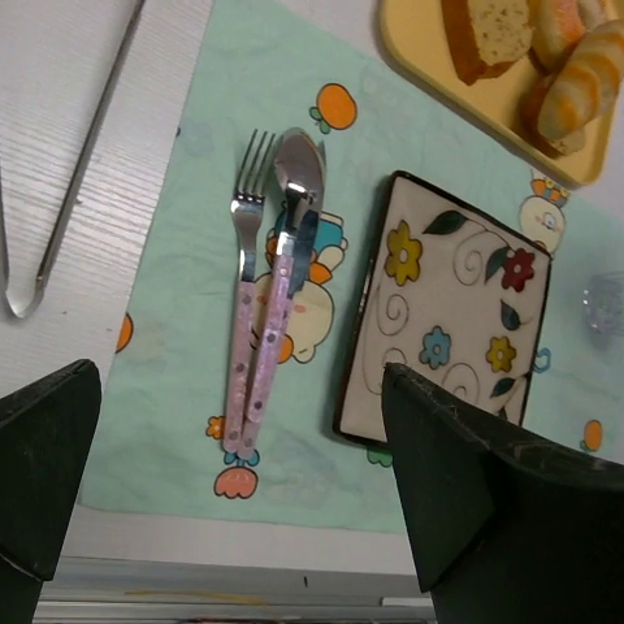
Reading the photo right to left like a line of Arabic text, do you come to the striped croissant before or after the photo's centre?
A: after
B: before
B
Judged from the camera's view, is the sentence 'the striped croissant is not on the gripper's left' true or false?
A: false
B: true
B
